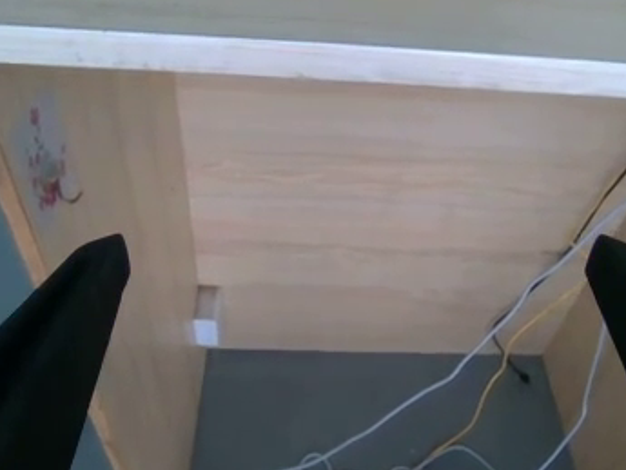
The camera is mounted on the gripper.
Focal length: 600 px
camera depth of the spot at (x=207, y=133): 0.900 m
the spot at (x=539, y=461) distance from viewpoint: 1.145 m
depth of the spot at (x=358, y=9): 0.295 m
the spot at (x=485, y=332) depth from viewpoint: 1.247 m
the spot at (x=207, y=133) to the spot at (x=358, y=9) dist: 0.631 m
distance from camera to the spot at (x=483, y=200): 1.001 m
